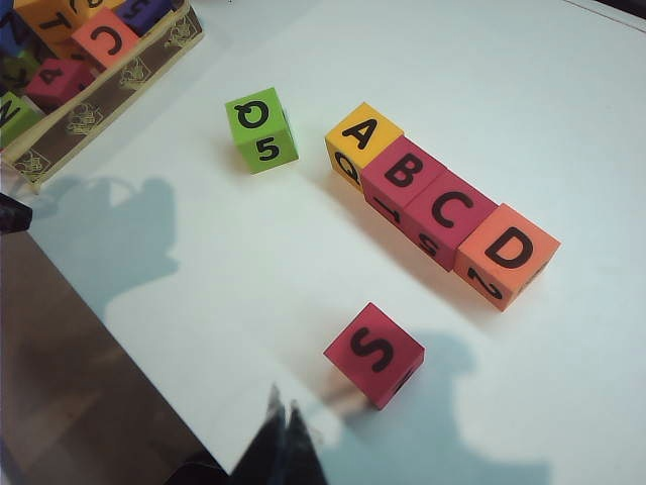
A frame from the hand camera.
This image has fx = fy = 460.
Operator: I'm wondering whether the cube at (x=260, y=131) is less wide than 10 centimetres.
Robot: Yes
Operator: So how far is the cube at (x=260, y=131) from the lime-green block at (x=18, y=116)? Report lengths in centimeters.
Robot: 26.7
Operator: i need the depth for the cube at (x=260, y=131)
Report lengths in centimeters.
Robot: 41.6
